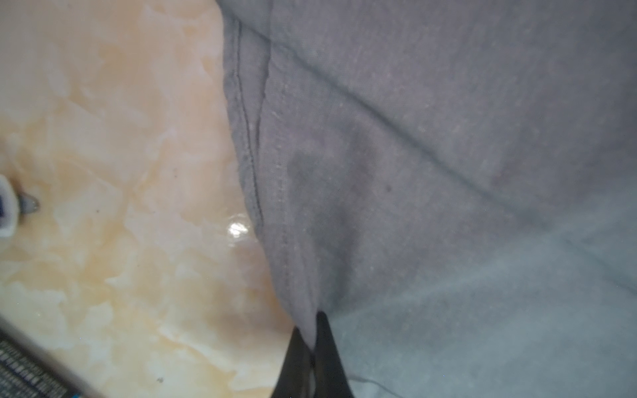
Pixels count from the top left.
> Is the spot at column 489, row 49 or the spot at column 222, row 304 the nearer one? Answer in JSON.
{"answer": "spot at column 489, row 49"}
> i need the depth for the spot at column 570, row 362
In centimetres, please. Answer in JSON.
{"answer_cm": 9.1}
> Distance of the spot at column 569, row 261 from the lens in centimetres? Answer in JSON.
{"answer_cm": 8.2}
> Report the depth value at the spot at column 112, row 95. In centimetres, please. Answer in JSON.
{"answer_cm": 8.2}
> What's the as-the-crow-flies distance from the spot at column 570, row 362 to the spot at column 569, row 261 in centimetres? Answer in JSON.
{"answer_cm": 4.3}
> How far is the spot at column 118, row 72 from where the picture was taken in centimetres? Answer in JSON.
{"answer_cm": 8.0}
